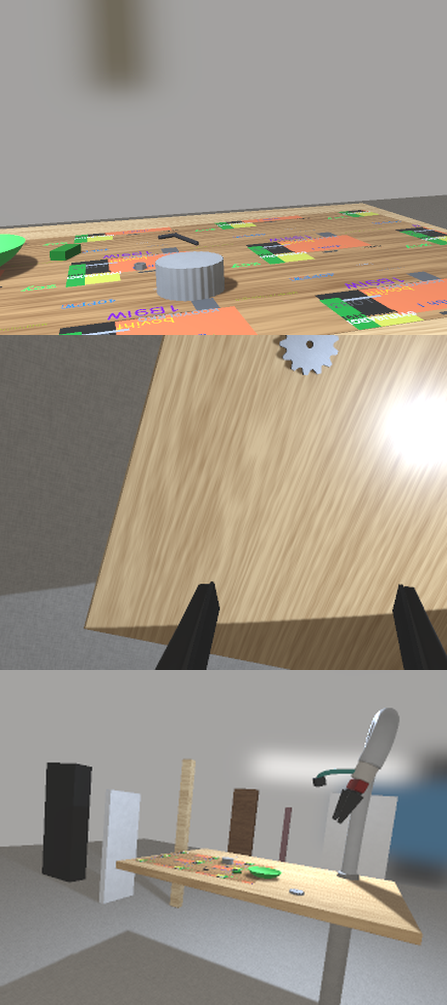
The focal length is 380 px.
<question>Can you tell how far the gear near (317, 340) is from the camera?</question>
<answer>roughly 28.6 cm</answer>
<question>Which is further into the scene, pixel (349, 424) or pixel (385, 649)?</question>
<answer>pixel (385, 649)</answer>
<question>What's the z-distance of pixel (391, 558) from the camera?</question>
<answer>roughly 35.5 cm</answer>
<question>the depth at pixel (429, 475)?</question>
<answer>roughly 32.4 cm</answer>
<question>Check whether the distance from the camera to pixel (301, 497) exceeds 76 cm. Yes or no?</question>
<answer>no</answer>
